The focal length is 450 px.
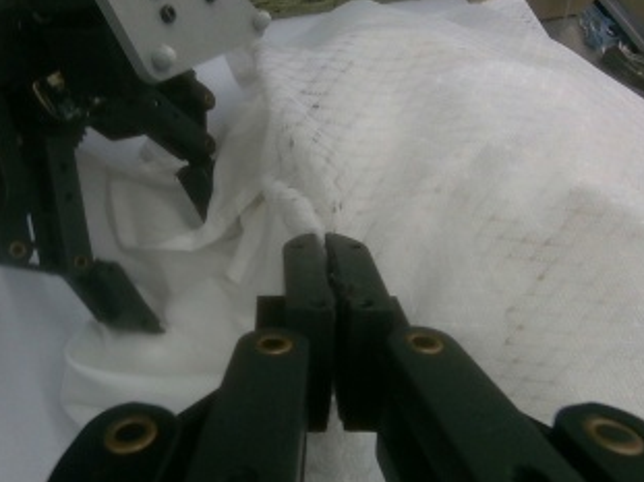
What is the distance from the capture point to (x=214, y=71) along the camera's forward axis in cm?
29.4

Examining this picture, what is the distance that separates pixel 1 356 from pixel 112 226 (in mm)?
77

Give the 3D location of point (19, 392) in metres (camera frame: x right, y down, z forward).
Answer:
(-0.132, 0.066, 0.183)

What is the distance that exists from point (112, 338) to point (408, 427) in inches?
6.39

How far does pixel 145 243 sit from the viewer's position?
0.710 ft

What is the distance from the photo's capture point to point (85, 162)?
23.2 centimetres

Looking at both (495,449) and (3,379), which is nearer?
(495,449)

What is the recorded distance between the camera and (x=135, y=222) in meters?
0.221

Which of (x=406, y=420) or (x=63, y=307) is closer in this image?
(x=406, y=420)

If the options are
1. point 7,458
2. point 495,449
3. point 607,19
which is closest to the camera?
point 495,449

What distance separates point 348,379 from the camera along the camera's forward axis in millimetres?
80

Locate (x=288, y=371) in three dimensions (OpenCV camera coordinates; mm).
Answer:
(-5, 19, 64)

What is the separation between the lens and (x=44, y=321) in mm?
198

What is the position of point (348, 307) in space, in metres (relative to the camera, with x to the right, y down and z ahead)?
(0.004, 0.012, 0.080)

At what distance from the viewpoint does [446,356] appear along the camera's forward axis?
6.9cm

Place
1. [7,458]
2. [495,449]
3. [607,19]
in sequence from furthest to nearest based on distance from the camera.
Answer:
[607,19] → [7,458] → [495,449]

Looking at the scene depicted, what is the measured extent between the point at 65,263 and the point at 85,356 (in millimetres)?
61

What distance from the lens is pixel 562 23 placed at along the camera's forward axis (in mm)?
1885

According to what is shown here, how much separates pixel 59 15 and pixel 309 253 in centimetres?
10.1

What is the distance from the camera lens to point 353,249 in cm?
10.4

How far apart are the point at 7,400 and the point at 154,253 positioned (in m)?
0.088

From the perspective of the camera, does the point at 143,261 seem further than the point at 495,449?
Yes

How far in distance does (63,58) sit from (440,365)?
0.434 feet
